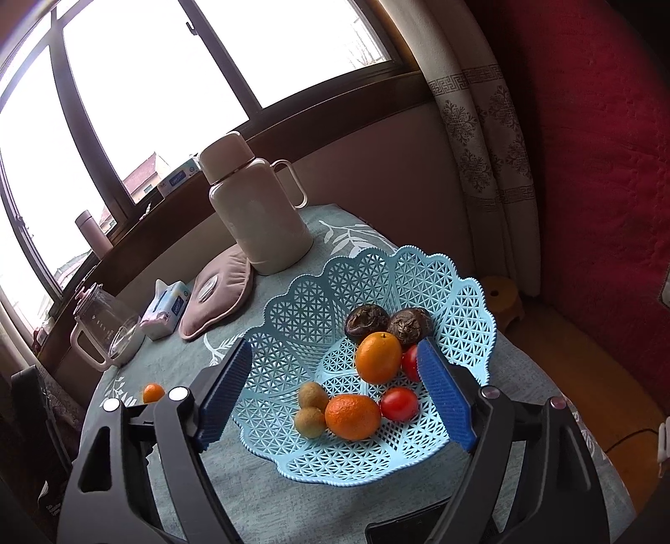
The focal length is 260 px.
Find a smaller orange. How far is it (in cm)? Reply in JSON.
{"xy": [377, 357], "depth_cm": 18.1}
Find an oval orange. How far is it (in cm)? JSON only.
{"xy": [352, 416], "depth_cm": 15.2}
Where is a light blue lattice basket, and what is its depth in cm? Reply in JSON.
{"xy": [301, 342], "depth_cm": 25.9}
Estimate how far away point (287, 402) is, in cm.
20.7
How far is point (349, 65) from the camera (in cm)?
64.4
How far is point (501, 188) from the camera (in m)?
0.660
